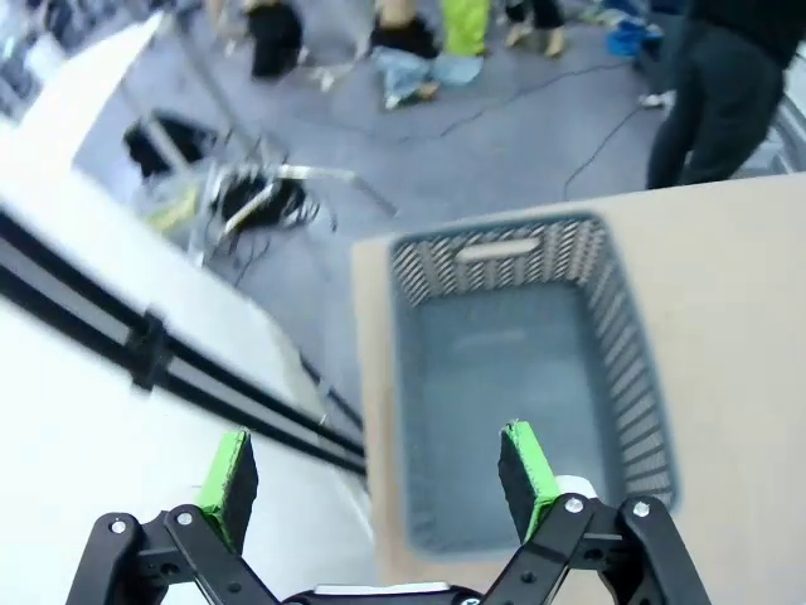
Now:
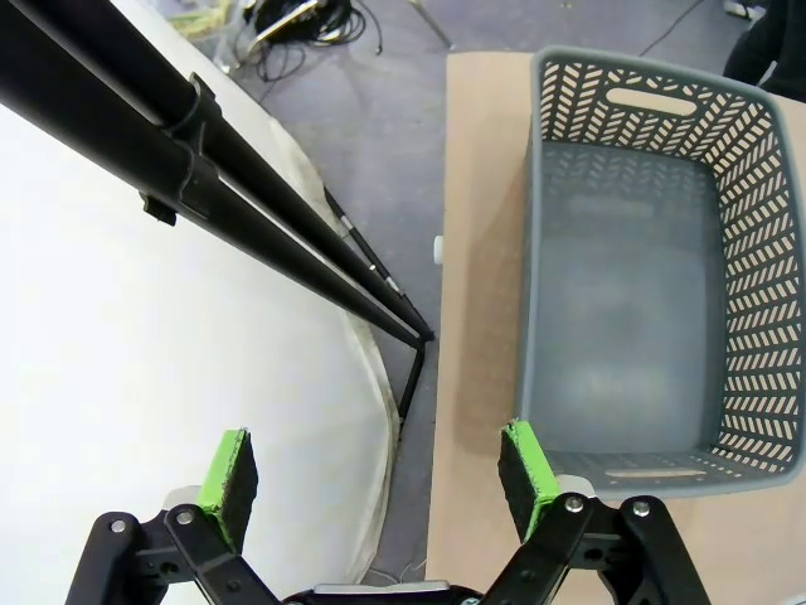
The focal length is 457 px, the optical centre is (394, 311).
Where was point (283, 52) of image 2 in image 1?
[250, 237]
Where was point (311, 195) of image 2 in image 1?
[287, 365]
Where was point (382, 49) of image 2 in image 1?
[336, 226]
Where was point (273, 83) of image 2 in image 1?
[245, 267]
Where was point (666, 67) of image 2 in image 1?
[497, 219]
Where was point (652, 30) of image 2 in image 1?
[575, 148]
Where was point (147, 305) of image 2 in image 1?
[146, 468]
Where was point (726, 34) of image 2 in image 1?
[644, 127]
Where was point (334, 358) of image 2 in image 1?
[322, 510]
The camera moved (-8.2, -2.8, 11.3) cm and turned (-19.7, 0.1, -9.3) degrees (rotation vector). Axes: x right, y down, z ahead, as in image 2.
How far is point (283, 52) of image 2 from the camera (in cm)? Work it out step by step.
Same point in image 1: (250, 237)
Lens distortion: too large to triangulate
Estimated depth ≈ 150.8 cm
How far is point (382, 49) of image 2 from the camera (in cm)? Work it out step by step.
Same point in image 1: (336, 226)
Lens distortion: too large to triangulate
Estimated depth ≈ 143.8 cm
